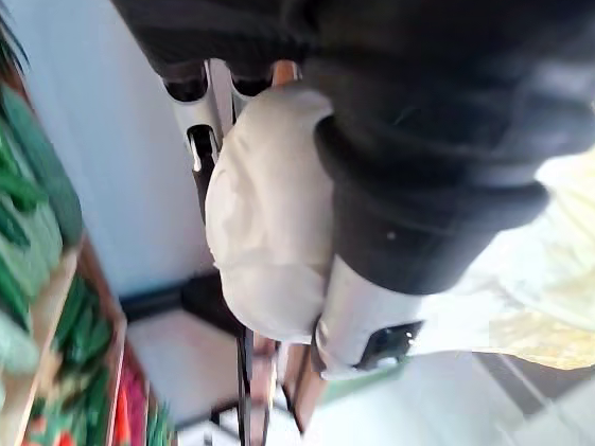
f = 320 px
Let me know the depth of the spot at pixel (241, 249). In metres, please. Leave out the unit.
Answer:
0.099
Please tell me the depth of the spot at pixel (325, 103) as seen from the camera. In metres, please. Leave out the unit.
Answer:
0.085
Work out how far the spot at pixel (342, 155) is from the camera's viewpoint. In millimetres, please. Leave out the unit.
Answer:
66
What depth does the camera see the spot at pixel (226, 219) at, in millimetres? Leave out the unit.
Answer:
100
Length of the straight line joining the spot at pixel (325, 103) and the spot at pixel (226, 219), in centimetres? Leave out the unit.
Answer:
4.4
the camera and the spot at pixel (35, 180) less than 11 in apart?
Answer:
No
